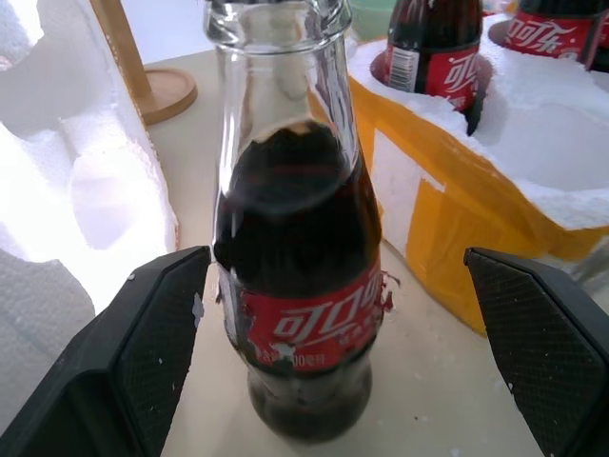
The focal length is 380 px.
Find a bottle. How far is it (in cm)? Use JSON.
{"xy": [297, 226], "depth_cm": 9.4}
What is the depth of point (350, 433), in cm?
17.0
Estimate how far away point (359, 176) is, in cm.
10.2
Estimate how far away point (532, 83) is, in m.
0.20
